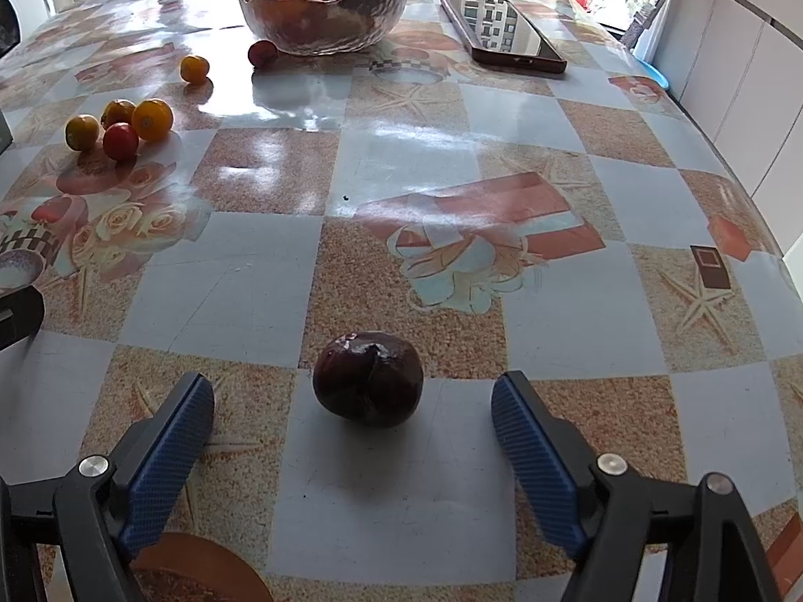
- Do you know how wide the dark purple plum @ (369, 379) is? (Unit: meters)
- I'd say 0.03 m.
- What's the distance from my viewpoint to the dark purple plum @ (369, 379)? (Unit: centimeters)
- It's about 10 cm away.
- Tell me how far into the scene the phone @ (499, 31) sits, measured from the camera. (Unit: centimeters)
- It's 28 cm away.
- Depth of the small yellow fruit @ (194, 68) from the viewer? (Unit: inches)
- Roughly 9 in.
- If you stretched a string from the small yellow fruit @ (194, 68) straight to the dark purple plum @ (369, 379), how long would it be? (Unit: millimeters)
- The distance is about 232 mm.
